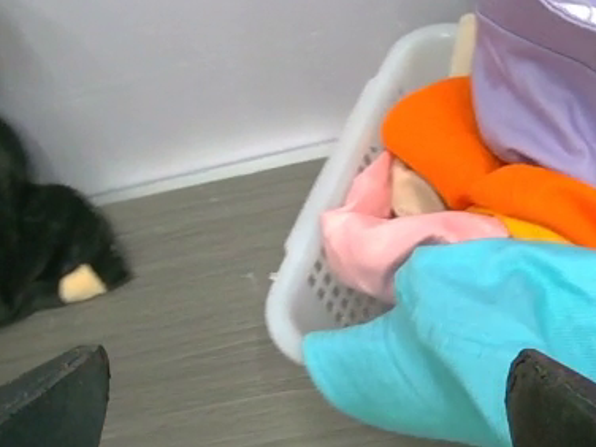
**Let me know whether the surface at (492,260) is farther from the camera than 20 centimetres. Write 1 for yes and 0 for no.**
1

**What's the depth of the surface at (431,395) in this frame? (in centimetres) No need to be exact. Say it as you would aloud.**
thirty-one centimetres

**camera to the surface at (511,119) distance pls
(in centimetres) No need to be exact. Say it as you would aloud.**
thirty-seven centimetres

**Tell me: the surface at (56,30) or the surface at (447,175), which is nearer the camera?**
the surface at (447,175)

